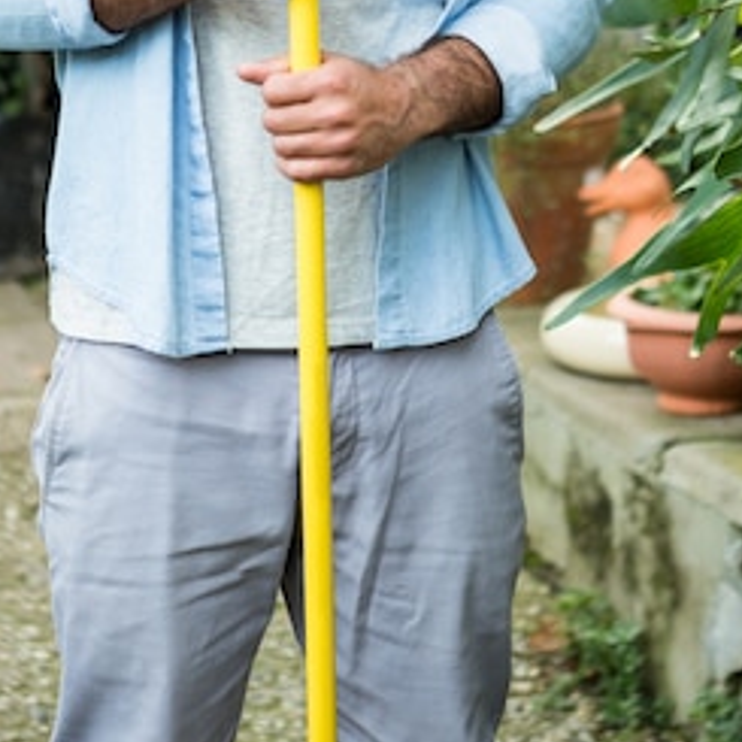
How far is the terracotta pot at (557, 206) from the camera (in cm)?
440.2
